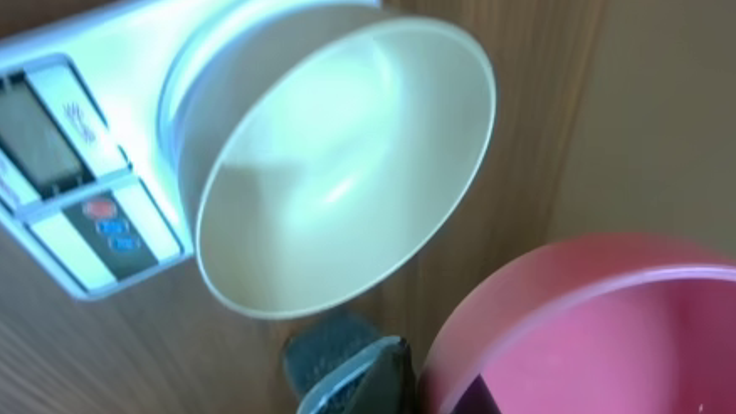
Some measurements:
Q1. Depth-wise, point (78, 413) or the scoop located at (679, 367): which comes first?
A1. scoop located at (679, 367)

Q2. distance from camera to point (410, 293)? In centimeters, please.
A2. 61

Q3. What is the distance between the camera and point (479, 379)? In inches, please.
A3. 3

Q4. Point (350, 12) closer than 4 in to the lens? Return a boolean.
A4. false

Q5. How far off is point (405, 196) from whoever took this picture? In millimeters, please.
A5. 332

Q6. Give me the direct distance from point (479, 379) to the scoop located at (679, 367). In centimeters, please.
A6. 5

